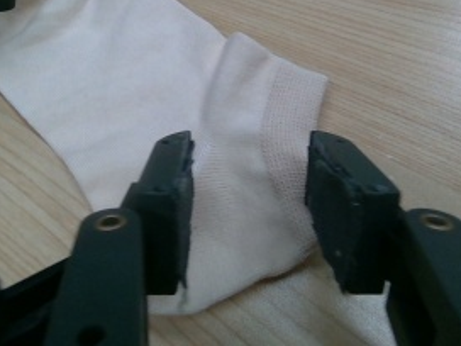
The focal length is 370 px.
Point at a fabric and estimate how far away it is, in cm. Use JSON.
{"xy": [112, 68], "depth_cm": 15.7}
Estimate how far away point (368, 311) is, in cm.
9.9
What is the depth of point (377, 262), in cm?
7.2
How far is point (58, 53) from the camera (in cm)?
16.5
